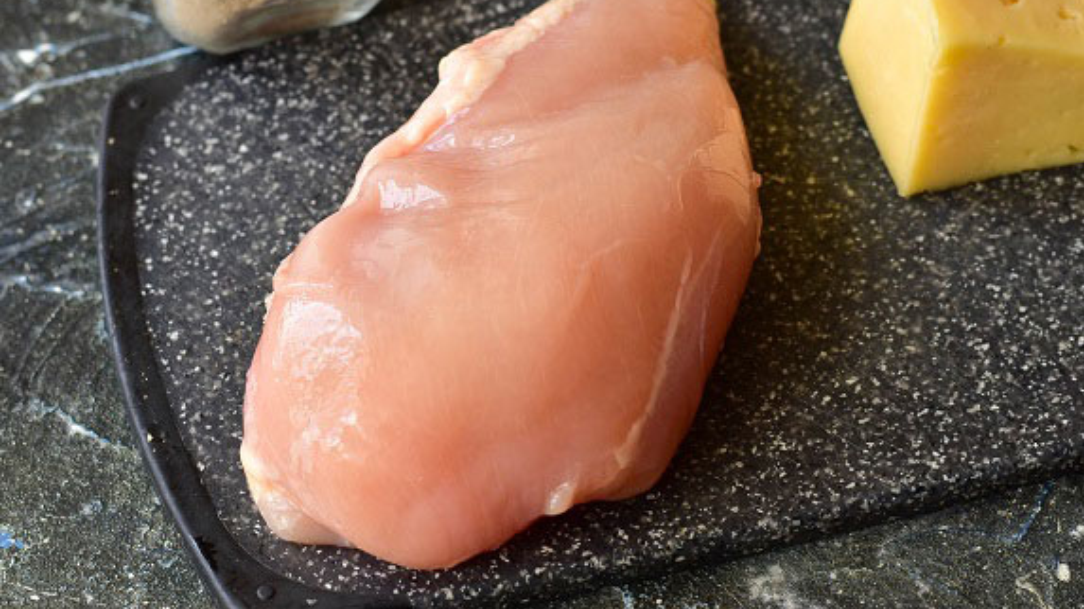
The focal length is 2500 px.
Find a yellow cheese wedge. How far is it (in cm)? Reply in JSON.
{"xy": [996, 40], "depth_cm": 57.5}
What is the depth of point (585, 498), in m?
0.541
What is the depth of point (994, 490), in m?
0.562
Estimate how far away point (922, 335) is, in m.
0.579
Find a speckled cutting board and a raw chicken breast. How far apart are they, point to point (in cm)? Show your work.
Speckled cutting board: pixel (821, 303), depth ≈ 58.5 cm
Raw chicken breast: pixel (513, 280), depth ≈ 54.0 cm
Gap in the image plane ≈ 6.9 cm
Depth gap = 58.5 - 54.0 = 4.5 cm
Distance = √(gap in the image plane² + depth gap²) = √(6.9² + 4.5²) = 8.2 cm
